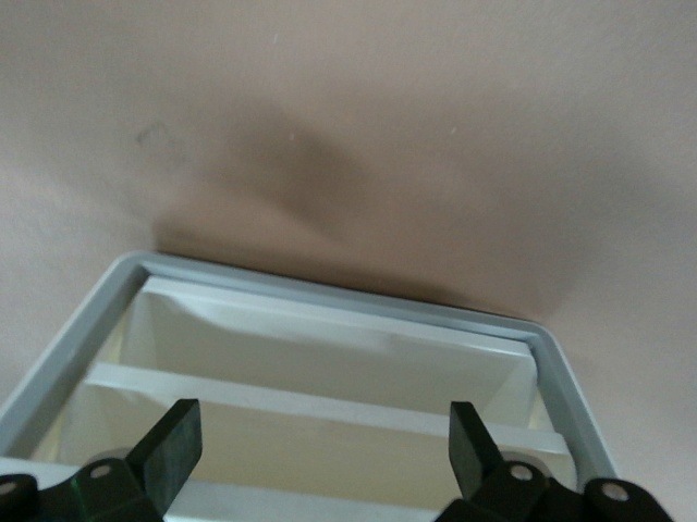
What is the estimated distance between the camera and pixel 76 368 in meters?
0.198

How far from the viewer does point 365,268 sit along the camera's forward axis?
0.267 m

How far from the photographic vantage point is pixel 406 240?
253 mm

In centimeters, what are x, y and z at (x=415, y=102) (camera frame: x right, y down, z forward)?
(3.0, -7.8, 20.2)

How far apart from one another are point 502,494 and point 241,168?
194mm

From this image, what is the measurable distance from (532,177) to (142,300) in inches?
9.09

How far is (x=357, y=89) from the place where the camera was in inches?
7.86

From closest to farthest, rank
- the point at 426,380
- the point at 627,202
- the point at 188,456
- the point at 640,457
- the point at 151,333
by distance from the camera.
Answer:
the point at 188,456 < the point at 627,202 < the point at 151,333 < the point at 426,380 < the point at 640,457

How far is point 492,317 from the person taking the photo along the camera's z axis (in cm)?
28.4

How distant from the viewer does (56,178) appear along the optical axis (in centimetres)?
23.9

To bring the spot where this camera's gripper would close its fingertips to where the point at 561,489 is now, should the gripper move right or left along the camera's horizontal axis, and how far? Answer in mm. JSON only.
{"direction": "right", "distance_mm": 63}

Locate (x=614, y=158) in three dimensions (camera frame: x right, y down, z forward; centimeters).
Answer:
(13.4, -5.5, 21.3)

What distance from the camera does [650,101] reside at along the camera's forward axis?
0.641 feet

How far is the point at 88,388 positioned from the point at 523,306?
255mm

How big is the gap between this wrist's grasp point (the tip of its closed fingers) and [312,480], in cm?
11.2

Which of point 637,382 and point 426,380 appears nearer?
point 426,380

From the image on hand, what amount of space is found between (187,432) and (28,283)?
0.770 ft

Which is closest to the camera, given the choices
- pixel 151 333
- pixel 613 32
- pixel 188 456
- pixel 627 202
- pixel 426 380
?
pixel 188 456

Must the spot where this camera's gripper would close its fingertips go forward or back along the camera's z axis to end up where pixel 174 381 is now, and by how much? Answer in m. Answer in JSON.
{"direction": "forward", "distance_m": 0.043}

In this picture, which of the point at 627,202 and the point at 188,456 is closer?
the point at 188,456

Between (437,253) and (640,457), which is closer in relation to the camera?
(437,253)

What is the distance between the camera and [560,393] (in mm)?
249

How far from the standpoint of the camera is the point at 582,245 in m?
0.247

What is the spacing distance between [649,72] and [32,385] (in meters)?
0.306

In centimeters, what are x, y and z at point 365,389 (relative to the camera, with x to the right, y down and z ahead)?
(1.0, 9.2, 31.2)

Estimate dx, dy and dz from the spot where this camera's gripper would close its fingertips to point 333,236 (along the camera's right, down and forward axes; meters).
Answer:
(-0.001, -0.080, 0.090)

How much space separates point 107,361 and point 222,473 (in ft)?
0.313
